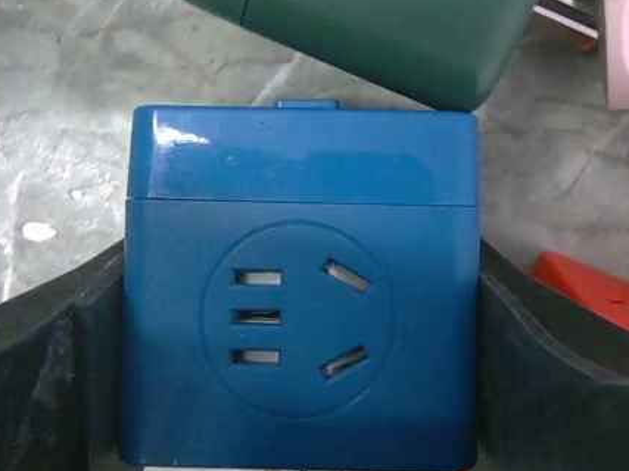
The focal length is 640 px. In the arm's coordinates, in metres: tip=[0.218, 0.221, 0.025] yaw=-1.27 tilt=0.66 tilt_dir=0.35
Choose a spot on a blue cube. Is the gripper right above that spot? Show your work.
Blue cube: at (302, 261)
Spot straight below the gripper: (309, 234)
Error right in the image ≈ 0.002 m
Error up in the image ≈ 0.011 m, ignoring height (the point only appears below the landing spot because of the viewpoint)
Image right, in the arm's axes = (cos(yaw), sin(yaw)) = (cos(-1.27), sin(-1.27)) = (0.296, -0.955)
Image up, in the arm's axes = (-sin(yaw), cos(yaw)) = (0.955, 0.296)
Move = error right · image right + error up · image up = 0.002 · (0.296, -0.955) + 0.011 · (0.955, 0.296) = (0.011, 0.001) m
New position = tip + move = (0.218, 0.221) + (0.011, 0.001) = (0.229, 0.222) m
Distance to move = √(0.011² + 0.001²) = 0.011 m
Lined up (within 0.02 m)? 0.011 < 0.02, so yes
